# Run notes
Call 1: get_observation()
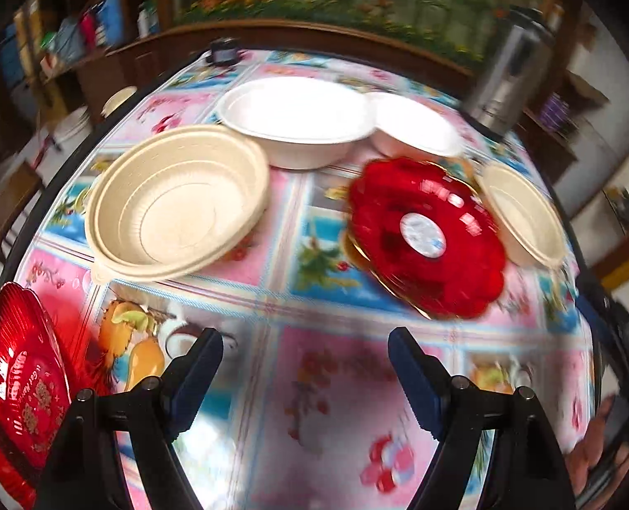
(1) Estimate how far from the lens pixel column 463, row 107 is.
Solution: The camera is 39.4 cm from pixel column 463, row 107.
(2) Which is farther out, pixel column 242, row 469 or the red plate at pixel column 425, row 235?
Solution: The more distant is the red plate at pixel column 425, row 235.
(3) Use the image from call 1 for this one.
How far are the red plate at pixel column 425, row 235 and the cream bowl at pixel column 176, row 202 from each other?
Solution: approx 23.5 cm
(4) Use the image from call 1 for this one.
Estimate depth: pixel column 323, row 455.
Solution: 13.0 cm or so.
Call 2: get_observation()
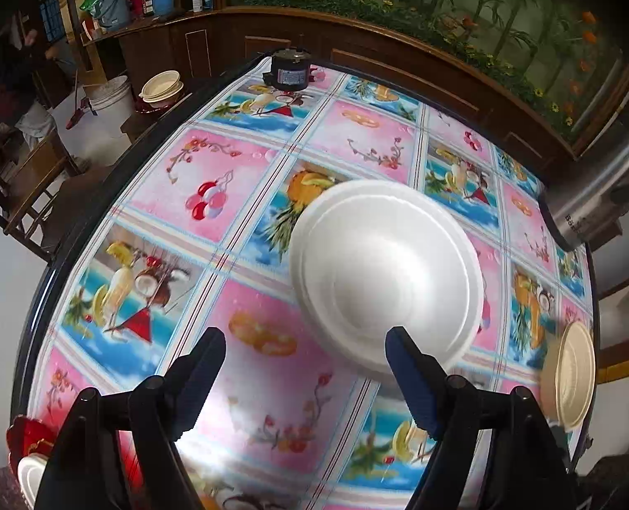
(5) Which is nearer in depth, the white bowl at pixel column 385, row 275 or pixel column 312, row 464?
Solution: Pixel column 312, row 464, I think.
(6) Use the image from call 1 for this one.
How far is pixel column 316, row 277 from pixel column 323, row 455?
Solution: Straight line: 13.2 cm.
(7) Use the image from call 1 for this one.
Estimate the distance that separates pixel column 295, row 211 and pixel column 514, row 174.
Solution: They're about 32.2 cm apart.
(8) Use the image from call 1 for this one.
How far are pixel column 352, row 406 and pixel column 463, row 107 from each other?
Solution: That's roughly 55.2 cm.
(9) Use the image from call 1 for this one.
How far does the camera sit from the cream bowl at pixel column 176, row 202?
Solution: The depth is 21.0 cm.
